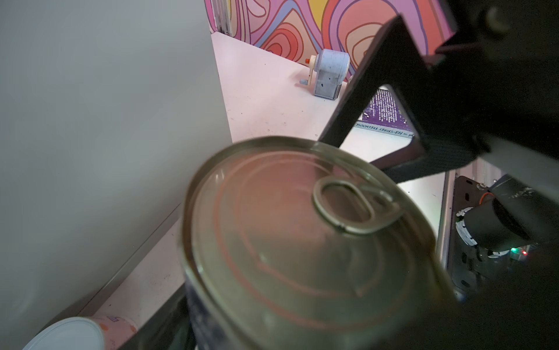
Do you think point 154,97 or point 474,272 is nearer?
point 154,97

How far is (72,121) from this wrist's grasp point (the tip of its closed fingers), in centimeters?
17.8

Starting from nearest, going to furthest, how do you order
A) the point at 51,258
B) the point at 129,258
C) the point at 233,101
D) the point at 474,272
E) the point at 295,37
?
the point at 51,258, the point at 129,258, the point at 474,272, the point at 233,101, the point at 295,37

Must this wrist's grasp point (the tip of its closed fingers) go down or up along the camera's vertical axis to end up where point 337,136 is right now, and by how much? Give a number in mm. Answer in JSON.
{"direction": "up", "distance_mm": 66}

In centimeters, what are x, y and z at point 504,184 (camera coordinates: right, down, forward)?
(26.2, 1.4, 22.9)

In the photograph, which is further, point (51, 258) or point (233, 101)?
point (233, 101)

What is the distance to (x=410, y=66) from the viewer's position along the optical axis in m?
0.077

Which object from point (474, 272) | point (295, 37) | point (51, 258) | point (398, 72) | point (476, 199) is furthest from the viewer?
point (295, 37)

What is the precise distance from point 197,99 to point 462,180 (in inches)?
18.20

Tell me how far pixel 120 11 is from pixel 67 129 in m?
0.087

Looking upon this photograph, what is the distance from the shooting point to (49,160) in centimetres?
13.9

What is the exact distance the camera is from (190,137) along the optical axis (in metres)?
0.250

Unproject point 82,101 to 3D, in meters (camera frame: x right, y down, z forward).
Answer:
(-0.143, -0.047, 0.141)

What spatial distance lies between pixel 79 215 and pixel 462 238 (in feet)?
1.554

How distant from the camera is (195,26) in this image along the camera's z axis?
191mm

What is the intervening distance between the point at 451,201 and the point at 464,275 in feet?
0.386

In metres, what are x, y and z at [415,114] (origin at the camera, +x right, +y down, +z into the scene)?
(0.058, -0.023, 0.084)

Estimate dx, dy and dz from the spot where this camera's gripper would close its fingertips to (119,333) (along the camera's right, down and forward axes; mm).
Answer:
(-164, 102, 103)

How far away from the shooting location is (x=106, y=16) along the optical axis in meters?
0.132

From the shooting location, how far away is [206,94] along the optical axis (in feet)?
0.790

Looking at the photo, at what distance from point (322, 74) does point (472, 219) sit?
1.169ft

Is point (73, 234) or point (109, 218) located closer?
point (73, 234)

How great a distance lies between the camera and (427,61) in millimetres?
80

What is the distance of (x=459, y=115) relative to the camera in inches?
3.22

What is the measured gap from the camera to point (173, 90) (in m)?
0.199

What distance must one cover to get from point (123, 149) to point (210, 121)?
11.1cm

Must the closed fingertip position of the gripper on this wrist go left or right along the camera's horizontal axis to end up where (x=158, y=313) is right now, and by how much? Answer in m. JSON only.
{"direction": "left", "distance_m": 0.037}
